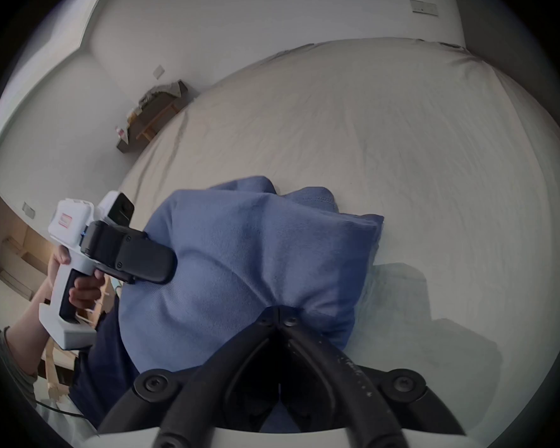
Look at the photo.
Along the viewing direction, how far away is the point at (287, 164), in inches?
Approximately 7.1 in

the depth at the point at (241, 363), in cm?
Approximately 5.4 cm

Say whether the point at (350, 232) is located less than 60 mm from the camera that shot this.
Nope

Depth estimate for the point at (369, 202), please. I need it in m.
Approximately 0.129 m

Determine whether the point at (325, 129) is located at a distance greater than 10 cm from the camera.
Yep

